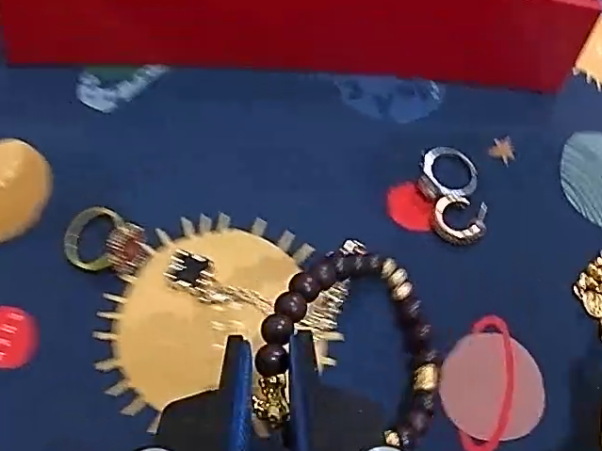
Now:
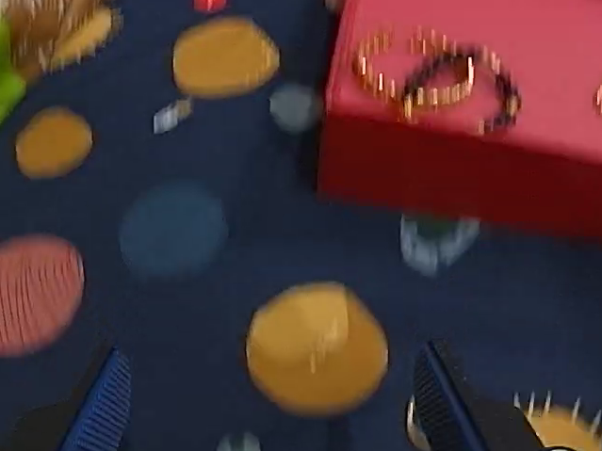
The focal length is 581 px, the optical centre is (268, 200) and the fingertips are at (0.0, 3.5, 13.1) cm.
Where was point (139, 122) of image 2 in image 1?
out of view
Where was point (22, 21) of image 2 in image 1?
out of view
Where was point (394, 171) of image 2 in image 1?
[75, 25]
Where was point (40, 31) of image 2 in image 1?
out of view
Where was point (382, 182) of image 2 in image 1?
[66, 39]
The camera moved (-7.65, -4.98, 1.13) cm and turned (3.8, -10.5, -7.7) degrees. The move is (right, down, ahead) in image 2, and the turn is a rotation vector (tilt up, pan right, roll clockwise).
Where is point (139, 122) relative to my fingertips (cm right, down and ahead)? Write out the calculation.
In image 1: out of view, so can't triangulate
Estimated depth ~ 25.8 cm
Right of the camera = (x - centre x) * depth / focal length = (139 - 268) * 25.8 / 581 = -5.7 cm
Down from the camera = (y - centre y) * depth / focal length = (122 - 200) * 25.8 / 581 = -3.5 cm
From the fingertips = (right, down, depth) - fingertips = (-5.7, -3.5, 25.8) - (0.0, 3.5, 13.1) = (-5.7, -7.0, 12.7) cm
Would closing now pinch that exact spot? no
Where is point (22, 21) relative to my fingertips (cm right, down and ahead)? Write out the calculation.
In image 1: out of view, so can't triangulate
Estimated depth ~ 27.3 cm
Right of the camera ~ -12.8 cm
Down from the camera ~ -9.3 cm
From the fingertips = (right, down, depth) - fingertips = (-12.8, -9.3, 27.3) - (0.0, 3.5, 13.1) = (-12.8, -12.8, 14.2) cm
Would closing now pinch that exact spot? no
